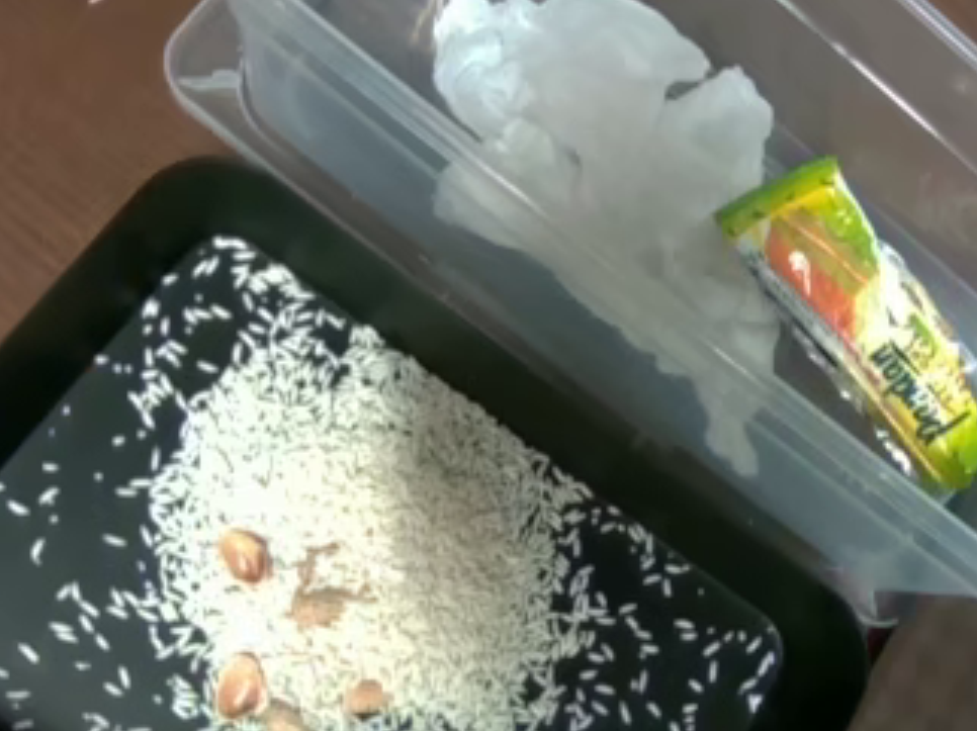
Okay, and how long is the wrapper at (881, 329)? No need to be exact.
=> 13 cm
Work out how far the napkin at (593, 98) is from the camera's viewpoint. No need to be exact.
=> 34 cm
Work out how far the napkin at (593, 98) is from the wrapper at (881, 329). No need to be exact.
=> 13 cm
